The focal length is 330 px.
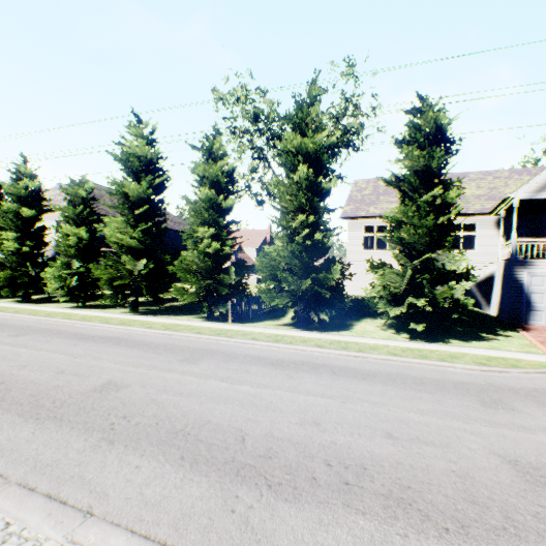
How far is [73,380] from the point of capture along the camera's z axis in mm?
8049

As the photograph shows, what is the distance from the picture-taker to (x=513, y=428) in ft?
18.6

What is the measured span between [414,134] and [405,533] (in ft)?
49.2

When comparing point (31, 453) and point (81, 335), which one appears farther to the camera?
point (81, 335)

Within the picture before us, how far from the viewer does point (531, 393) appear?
7546mm

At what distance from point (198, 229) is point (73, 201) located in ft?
37.3

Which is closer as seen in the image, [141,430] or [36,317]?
[141,430]

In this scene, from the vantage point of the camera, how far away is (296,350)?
468 inches

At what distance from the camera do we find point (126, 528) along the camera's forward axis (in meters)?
3.36

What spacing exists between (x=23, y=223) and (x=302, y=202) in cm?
2198

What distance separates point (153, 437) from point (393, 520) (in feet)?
12.0

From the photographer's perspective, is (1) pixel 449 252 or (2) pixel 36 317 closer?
(1) pixel 449 252

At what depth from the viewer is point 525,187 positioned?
16587 millimetres

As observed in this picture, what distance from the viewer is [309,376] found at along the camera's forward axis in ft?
28.2

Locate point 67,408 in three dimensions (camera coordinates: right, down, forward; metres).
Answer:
(-3.81, 2.54, 6.36)

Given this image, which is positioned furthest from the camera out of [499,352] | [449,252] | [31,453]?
[449,252]

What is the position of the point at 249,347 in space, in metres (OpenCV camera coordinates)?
(-0.82, 2.74, 12.04)

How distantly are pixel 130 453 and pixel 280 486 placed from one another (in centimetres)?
226

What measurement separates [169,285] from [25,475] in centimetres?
1653

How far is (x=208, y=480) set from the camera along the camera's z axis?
13.6 ft

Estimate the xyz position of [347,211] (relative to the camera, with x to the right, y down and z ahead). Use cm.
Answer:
(603, -488, 2620)

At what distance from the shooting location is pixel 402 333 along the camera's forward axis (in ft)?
49.0

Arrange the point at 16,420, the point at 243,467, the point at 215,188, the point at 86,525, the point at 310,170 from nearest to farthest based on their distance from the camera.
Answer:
the point at 86,525
the point at 243,467
the point at 16,420
the point at 310,170
the point at 215,188
